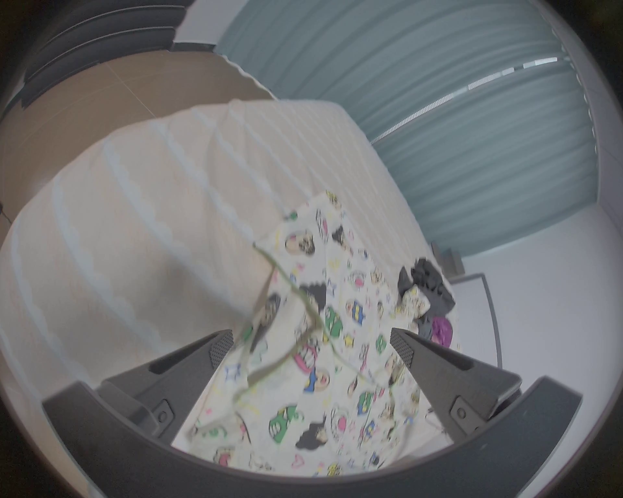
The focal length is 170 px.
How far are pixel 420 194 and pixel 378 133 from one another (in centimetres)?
65.2

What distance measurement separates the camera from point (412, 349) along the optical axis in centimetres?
6.8

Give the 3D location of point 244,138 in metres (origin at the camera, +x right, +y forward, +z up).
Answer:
(-0.114, 0.244, 0.189)

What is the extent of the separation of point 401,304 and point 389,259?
142 mm

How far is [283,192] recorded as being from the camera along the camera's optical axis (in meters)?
0.268

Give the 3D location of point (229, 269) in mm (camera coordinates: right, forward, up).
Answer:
(-88, 171, -23)

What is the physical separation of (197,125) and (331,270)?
313 millimetres

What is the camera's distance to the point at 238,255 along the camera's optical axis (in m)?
0.183

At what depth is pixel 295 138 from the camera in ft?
1.156

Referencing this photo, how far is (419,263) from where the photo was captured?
70.7 centimetres

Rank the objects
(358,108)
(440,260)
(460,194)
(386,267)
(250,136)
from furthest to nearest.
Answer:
1. (440,260)
2. (460,194)
3. (358,108)
4. (386,267)
5. (250,136)

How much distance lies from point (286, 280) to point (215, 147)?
0.704 ft

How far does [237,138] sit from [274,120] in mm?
149

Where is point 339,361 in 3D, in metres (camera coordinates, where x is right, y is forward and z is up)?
(0.043, 0.221, -0.168)

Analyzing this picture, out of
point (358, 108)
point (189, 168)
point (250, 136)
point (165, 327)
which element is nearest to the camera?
point (165, 327)

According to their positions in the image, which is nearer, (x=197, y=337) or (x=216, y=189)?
(x=197, y=337)

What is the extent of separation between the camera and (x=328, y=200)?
0.330 meters

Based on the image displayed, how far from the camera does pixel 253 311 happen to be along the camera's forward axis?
0.171 meters

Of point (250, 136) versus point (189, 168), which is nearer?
point (189, 168)

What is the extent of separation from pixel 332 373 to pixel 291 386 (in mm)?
73

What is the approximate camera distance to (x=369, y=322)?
0.993 feet

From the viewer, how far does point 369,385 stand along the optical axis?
250mm

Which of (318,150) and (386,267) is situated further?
(386,267)
